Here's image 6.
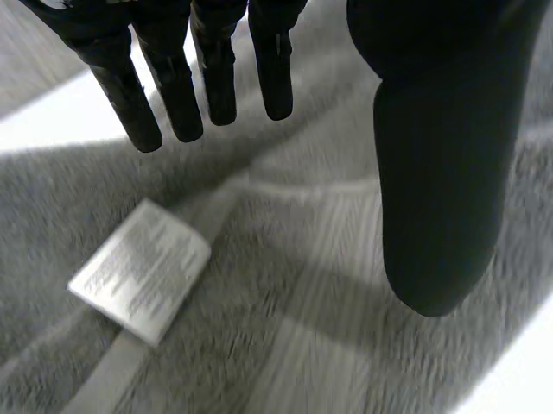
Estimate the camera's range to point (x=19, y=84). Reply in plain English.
20.0 inches from the camera.
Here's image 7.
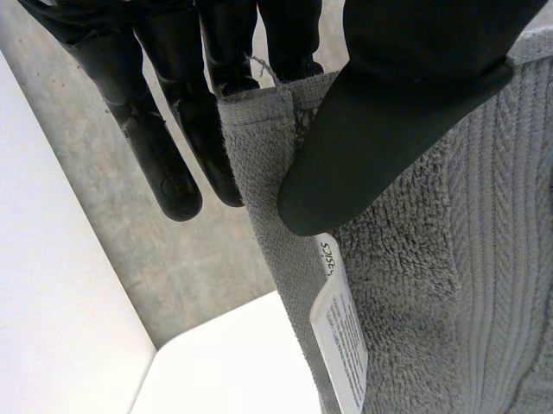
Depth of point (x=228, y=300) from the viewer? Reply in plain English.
It's roughly 28.4 inches from the lens.
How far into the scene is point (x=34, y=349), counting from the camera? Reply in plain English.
That's 16.2 inches.
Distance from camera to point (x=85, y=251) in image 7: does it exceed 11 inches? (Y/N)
Y.
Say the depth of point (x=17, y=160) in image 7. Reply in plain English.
Close to 21.0 inches.
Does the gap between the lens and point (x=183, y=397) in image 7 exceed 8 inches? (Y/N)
Y.
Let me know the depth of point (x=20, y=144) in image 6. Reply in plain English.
It's roughly 16.7 inches from the lens.
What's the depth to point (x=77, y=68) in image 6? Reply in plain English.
Depth: 22.0 inches.
